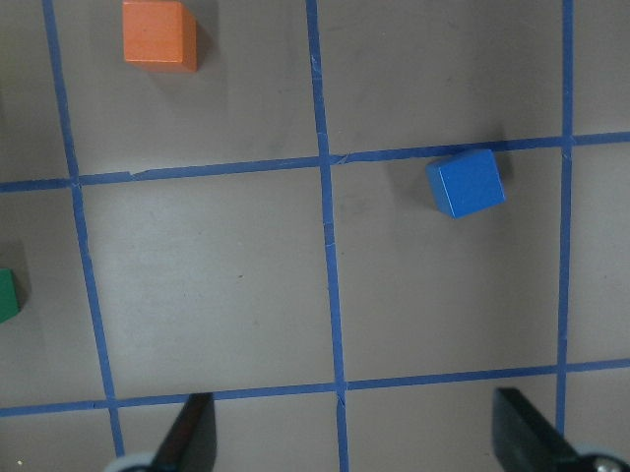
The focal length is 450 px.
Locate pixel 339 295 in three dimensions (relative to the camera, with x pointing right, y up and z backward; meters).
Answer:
(0.019, -0.065, -0.474)

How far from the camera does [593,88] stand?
441 millimetres

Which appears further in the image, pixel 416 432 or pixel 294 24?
pixel 416 432

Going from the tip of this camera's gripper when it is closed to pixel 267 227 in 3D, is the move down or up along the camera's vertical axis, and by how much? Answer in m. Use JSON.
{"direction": "up", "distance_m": 0.065}

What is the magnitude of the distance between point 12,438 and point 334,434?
355mm

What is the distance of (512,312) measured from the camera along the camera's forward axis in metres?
0.480

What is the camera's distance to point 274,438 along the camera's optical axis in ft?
1.643

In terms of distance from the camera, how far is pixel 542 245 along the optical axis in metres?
0.467

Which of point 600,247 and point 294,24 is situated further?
point 600,247

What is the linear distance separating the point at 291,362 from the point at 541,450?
0.392 m

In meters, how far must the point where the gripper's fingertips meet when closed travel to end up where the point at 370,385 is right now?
0.351

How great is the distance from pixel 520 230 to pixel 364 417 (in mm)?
259

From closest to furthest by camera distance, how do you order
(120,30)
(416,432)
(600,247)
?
(120,30), (600,247), (416,432)

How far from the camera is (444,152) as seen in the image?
1.473 feet

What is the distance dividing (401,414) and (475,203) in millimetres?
249

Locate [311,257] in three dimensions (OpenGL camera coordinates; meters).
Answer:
(-0.010, -0.025, -0.466)

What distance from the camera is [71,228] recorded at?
45.7 centimetres

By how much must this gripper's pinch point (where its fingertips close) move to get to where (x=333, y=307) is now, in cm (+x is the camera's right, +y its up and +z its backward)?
(0.2, -1.8, -31.6)

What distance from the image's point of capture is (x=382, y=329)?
1.578ft

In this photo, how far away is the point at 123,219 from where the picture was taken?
45.7 cm

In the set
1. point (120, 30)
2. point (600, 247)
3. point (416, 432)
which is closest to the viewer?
point (120, 30)

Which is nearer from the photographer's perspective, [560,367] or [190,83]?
[190,83]

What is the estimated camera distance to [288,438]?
50.1cm

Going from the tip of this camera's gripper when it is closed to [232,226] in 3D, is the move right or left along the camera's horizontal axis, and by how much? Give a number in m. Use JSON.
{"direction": "left", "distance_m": 0.100}

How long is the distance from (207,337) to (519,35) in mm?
432

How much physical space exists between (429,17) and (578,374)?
0.404m

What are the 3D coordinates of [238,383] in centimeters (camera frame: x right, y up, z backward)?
(-8.8, -16.2, -48.9)
